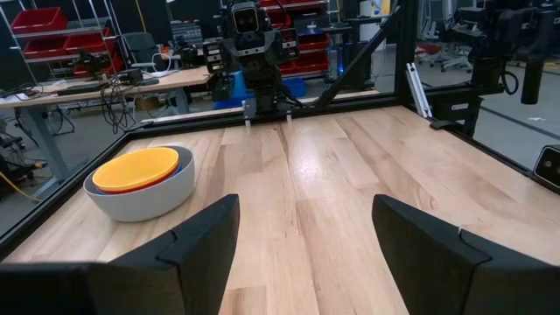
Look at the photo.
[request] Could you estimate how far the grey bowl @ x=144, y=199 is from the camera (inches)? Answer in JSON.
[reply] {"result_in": 15.3}
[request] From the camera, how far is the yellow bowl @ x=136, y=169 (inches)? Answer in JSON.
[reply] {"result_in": 17.1}
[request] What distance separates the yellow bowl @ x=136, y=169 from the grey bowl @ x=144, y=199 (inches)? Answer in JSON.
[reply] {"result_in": 2.8}
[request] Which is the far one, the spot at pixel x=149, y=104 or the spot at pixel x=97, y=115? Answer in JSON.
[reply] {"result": "spot at pixel x=97, y=115"}
